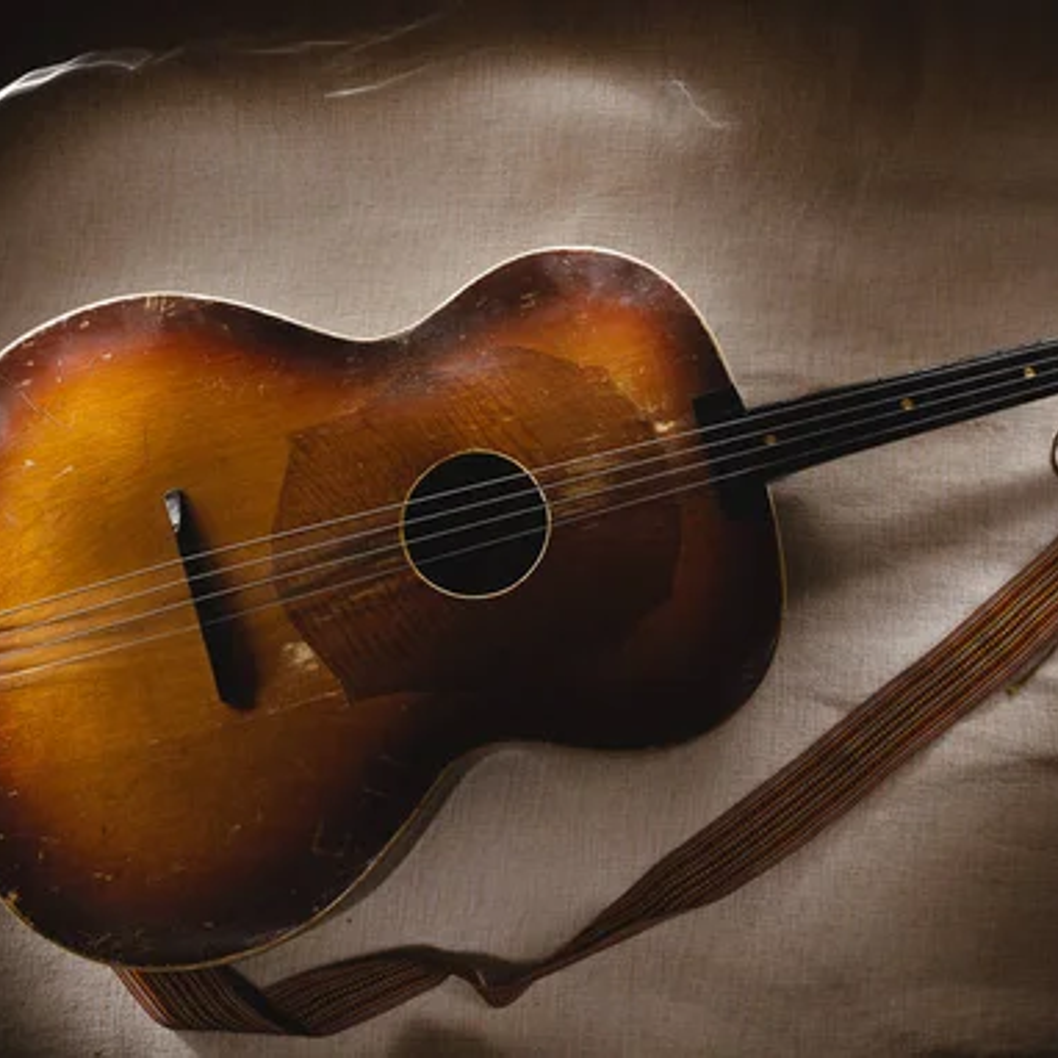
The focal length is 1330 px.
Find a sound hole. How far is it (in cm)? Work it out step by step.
Pixel: (474, 524)
Opposite edges: (427, 580), (524, 469)
Apparent size = √((524 - 427)² + (580 - 469)²) = 147 px
True size ≈ 8.4 cm
Distance = focal length × true size / apparent size = 1330 × 8.4 / 147 = 76.0 cm
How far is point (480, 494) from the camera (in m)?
0.759
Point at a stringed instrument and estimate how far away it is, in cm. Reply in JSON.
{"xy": [386, 560], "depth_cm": 75.0}
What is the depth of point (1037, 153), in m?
0.929
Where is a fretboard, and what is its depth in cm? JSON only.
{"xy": [965, 391], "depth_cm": 78.2}
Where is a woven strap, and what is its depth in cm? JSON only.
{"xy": [757, 812], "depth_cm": 85.0}
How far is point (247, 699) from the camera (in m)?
0.737
